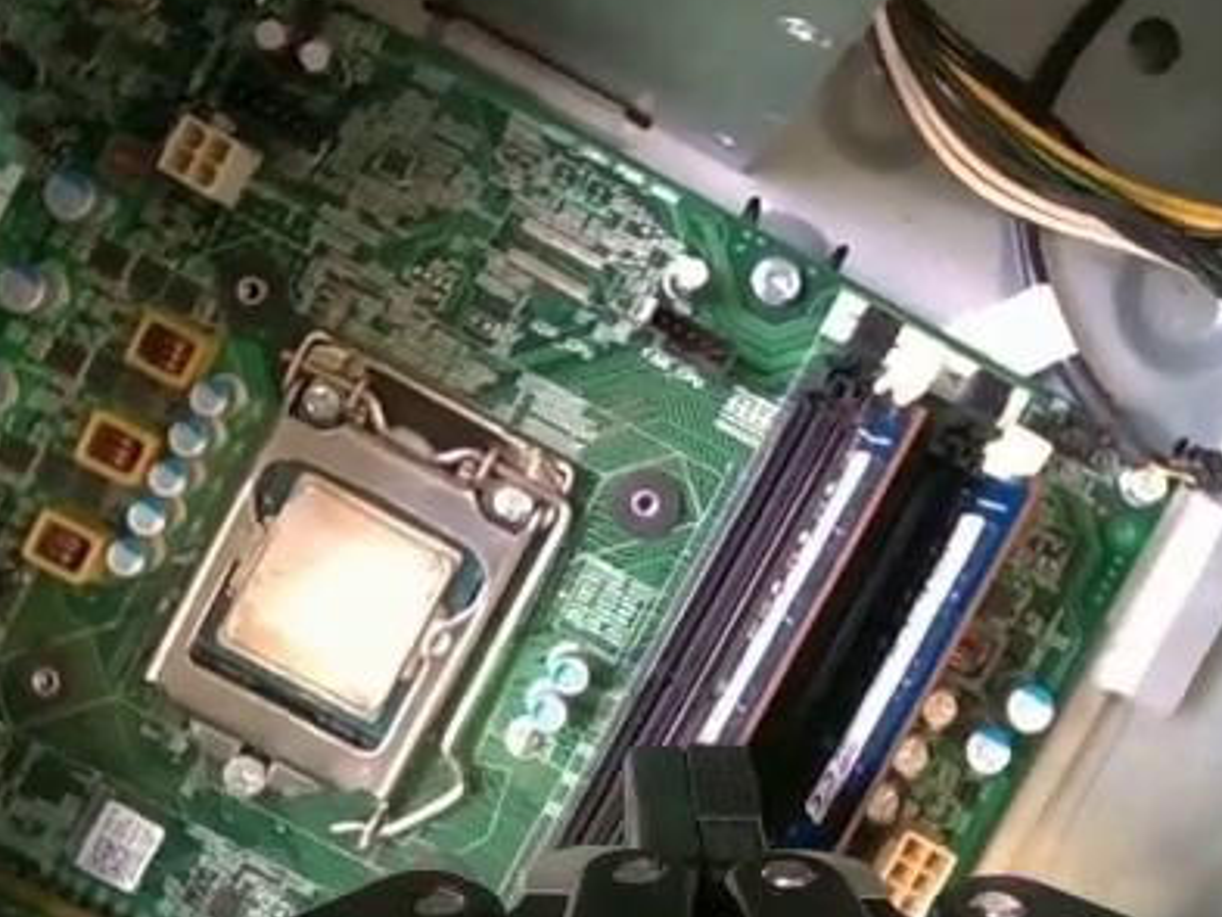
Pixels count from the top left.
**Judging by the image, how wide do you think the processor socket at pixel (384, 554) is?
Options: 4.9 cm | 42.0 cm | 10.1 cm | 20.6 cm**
4.9 cm

